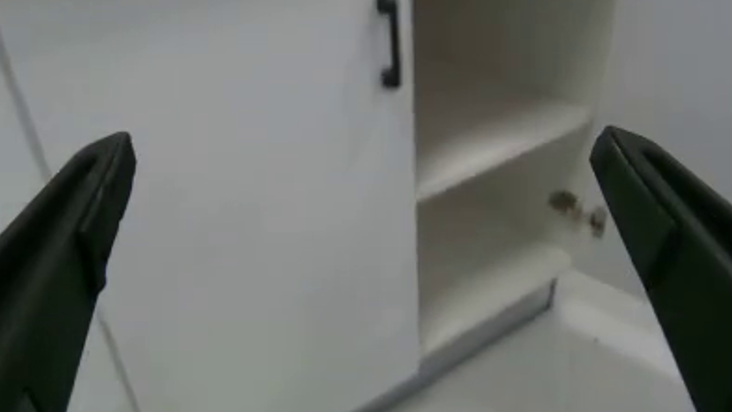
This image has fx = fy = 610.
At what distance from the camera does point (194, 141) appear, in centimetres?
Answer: The camera is 56.1 cm from point (194, 141).
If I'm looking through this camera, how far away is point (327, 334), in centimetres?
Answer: The camera is 77.5 cm from point (327, 334).
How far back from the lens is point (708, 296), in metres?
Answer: The depth is 0.098 m.
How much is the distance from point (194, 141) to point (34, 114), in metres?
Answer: 0.140 m
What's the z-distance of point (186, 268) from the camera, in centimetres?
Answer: Approximately 61.1 cm.
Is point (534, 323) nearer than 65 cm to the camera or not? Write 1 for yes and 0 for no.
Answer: 0
